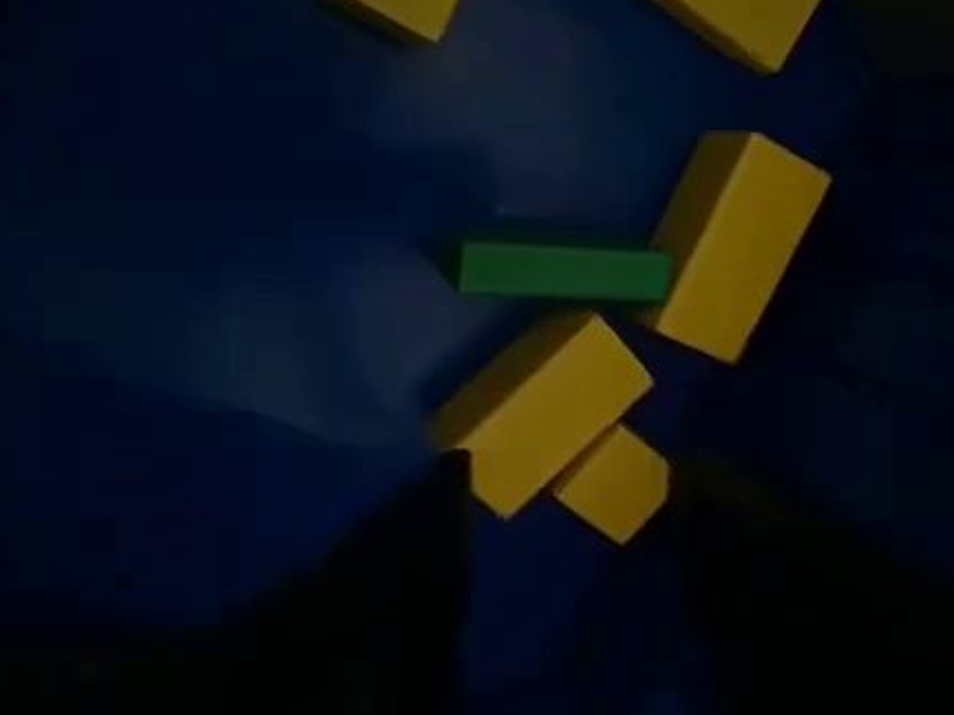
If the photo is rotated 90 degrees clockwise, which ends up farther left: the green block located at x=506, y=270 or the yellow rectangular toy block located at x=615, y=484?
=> the yellow rectangular toy block
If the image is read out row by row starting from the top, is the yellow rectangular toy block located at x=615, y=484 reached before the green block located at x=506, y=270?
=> no
